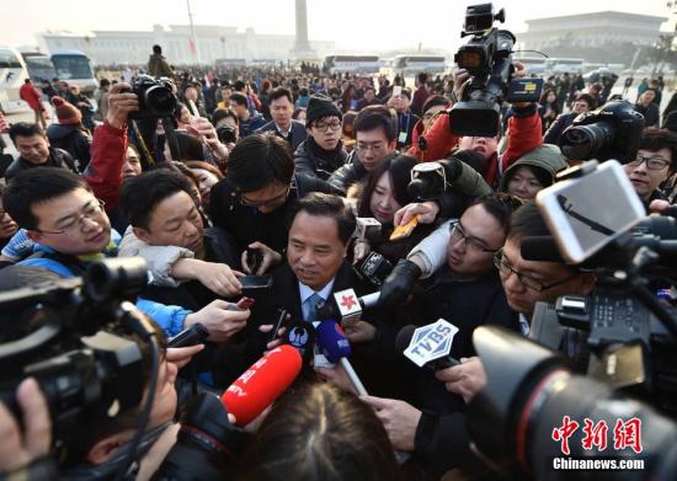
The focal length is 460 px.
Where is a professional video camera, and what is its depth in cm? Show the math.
Pixel: (488, 75)
Edges: (485, 135), (490, 4)
Size in the image = √((490 - 485)² + (135 - 4)²) = 131 px
Physical size ≈ 35.5 cm
Distance = focal length × physical size / size in the image = 460 × 35.5 / 131 = 124.7 cm
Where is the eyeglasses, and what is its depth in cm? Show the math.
Pixel: (523, 277)
Edges: (494, 262), (566, 282)
Size in the image = √((566 - 494)² + (282 - 262)²) = 75 px
Physical size ≈ 15.9 cm
Distance = focal length × physical size / size in the image = 460 × 15.9 / 75 = 97.5 cm
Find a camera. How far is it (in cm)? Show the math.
Pixel: (604, 133)
Edges: (560, 147), (643, 122)
Size in the image = √((643 - 560)² + (147 - 122)²) = 87 px
Physical size ≈ 20.6 cm
Distance = focal length × physical size / size in the image = 460 × 20.6 / 87 = 108.9 cm
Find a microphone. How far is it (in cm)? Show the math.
Pixel: (262, 384)
Edges: (232, 413), (297, 351)
Size in the image = √((297 - 232)² + (413 - 351)²) = 90 px
Physical size ≈ 15.5 cm
Distance = focal length × physical size / size in the image = 460 × 15.5 / 90 = 79.2 cm
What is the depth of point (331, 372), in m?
0.941
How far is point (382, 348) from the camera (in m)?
1.095
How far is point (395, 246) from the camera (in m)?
1.277
